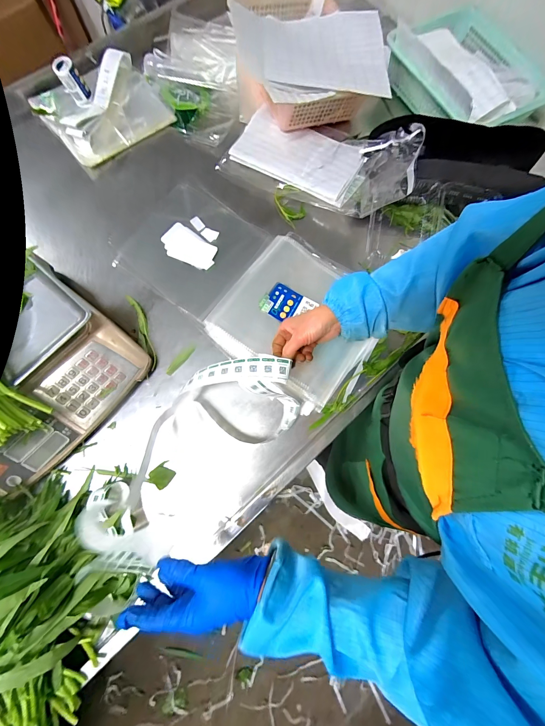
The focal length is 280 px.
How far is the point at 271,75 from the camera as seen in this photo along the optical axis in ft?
2.450

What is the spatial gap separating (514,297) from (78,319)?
58.8 cm

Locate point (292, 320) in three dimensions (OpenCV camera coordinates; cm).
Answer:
(3.4, -7.1, 46.3)

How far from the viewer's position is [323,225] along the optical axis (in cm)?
69.7

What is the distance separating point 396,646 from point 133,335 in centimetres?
63.0

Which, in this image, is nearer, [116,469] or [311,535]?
[116,469]

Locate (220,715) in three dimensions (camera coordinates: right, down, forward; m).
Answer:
(-0.189, 1.295, 1.021)

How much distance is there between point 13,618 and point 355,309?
639 mm

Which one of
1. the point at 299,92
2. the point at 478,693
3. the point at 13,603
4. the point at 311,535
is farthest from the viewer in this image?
the point at 311,535

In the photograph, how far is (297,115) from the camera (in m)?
0.706

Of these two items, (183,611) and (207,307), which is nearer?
(183,611)

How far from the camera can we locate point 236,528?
1.528 ft

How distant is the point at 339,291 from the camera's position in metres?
0.432

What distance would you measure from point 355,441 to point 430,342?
0.781 ft

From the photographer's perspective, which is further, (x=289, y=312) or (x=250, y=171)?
(x=250, y=171)

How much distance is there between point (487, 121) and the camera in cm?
69.9

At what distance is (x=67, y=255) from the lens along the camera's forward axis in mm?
638

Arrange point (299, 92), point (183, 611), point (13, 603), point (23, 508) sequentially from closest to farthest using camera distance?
1. point (183, 611)
2. point (13, 603)
3. point (23, 508)
4. point (299, 92)

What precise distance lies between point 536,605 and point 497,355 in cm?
15.6

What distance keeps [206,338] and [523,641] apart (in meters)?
0.544

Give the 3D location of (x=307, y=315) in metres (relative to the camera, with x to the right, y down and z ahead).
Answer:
(0.057, -0.076, 0.448)

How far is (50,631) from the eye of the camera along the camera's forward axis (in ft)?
1.297

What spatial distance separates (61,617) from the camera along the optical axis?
40.3 centimetres
